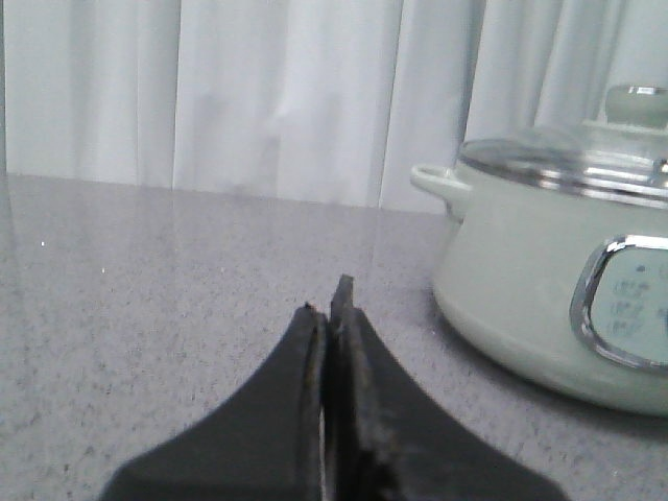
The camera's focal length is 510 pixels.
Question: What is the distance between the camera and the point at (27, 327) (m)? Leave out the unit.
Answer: 0.358

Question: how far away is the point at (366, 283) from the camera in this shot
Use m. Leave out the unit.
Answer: 0.492

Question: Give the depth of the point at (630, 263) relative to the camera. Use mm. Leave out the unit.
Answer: 279

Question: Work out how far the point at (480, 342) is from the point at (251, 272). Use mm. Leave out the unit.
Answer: 231

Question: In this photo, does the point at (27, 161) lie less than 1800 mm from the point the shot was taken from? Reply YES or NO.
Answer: YES

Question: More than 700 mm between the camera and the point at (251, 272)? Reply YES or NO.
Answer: NO

